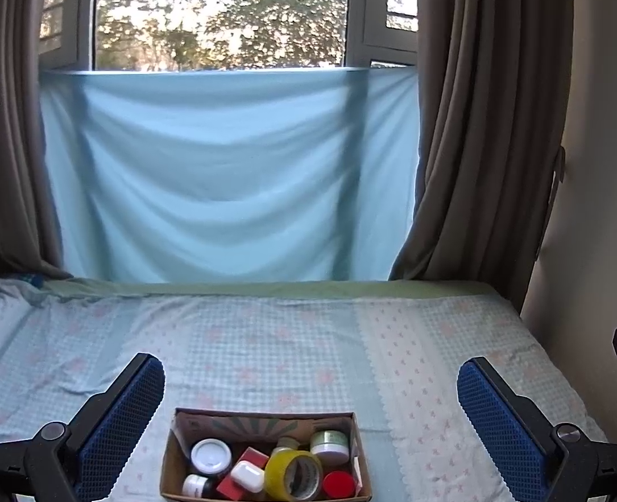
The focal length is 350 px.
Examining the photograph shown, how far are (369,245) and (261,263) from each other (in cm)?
38.0

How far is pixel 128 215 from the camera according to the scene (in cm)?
107.4

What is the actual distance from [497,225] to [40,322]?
143.1 cm

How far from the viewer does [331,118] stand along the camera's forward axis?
3.361 feet

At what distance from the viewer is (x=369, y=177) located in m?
1.112

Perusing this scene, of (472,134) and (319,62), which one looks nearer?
(472,134)

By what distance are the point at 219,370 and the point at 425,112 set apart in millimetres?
849

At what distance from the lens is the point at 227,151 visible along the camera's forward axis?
3.393 ft

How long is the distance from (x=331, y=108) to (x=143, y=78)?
1.996 ft

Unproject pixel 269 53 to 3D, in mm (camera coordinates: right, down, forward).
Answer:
(-132, -667, 1050)

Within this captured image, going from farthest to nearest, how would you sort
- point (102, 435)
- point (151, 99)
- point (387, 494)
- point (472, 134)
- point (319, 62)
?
point (319, 62) → point (151, 99) → point (472, 134) → point (387, 494) → point (102, 435)

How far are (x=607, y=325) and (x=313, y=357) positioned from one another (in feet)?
2.603

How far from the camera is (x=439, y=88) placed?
843 millimetres

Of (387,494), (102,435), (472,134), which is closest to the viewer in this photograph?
(102,435)

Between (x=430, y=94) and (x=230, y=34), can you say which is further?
(x=230, y=34)

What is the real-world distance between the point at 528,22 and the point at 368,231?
0.868 m

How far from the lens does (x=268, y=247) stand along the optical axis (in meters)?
1.174

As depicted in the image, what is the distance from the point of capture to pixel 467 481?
49.3 centimetres

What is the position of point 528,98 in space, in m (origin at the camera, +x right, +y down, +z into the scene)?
(0.620, -0.438, 0.787)

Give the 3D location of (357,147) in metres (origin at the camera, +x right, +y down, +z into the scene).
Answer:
(0.155, -0.326, 1.066)

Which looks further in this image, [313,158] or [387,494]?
[313,158]

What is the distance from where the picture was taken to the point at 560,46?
2.231 feet

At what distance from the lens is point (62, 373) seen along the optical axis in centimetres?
64.8
